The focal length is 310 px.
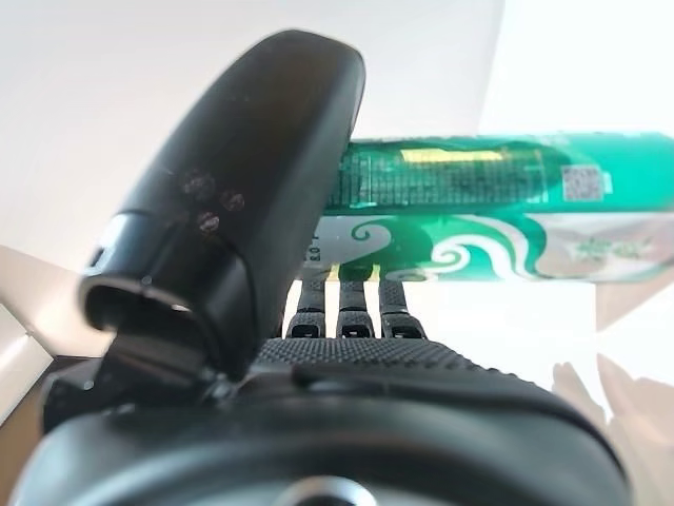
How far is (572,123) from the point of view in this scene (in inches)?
7.19

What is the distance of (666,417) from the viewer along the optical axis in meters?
0.120

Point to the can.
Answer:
(495,216)

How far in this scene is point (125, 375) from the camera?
0.052m

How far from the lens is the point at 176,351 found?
0.170 ft

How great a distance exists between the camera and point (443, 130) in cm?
31.1

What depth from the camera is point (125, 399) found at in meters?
0.052

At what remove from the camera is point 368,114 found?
313 mm
